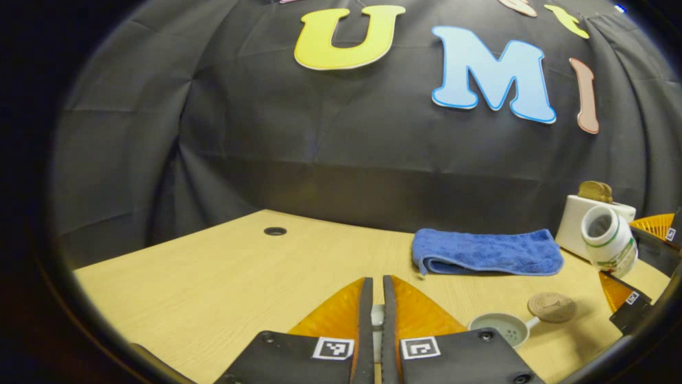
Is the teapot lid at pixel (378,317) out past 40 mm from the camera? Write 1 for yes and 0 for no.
1
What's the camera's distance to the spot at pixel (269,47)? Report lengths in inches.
24.8 in
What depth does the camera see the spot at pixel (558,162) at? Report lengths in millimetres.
448 mm
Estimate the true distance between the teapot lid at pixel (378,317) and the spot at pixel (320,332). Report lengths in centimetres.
3.1 cm
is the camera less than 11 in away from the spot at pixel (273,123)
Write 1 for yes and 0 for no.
0
